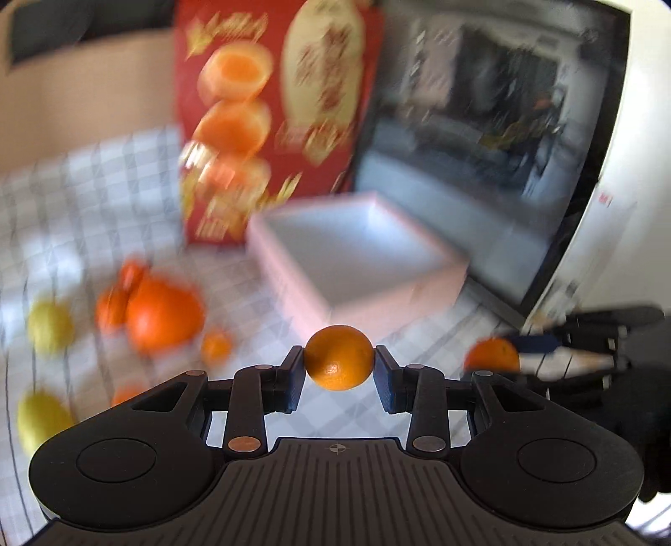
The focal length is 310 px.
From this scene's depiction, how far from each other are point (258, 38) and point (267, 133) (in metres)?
0.118

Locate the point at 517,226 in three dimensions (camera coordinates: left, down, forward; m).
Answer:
(-0.212, -0.060, 0.319)

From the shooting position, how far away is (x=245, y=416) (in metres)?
0.072

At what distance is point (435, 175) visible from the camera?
1.345 feet

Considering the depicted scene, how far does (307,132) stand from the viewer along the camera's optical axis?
359mm

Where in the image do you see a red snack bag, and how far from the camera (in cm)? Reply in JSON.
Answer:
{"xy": [276, 117], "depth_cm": 32.8}

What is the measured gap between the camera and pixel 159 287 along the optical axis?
250 millimetres

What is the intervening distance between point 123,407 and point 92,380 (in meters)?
0.254

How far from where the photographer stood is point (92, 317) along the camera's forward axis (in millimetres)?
284

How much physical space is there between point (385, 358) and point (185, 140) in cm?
33.6

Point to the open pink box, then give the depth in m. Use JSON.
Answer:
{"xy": [361, 260], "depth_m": 0.436}

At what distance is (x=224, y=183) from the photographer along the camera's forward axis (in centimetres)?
35.1

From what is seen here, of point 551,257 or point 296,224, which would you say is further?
point 296,224

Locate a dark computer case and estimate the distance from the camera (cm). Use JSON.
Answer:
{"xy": [482, 176], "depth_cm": 44.7}

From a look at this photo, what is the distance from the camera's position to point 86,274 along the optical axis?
287mm

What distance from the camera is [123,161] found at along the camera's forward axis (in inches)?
12.62

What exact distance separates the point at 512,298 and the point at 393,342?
164 millimetres

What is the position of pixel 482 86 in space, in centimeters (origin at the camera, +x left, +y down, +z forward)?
(-19.3, -25.1, 32.4)

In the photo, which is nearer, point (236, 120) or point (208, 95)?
point (208, 95)

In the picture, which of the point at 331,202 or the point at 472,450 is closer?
the point at 472,450
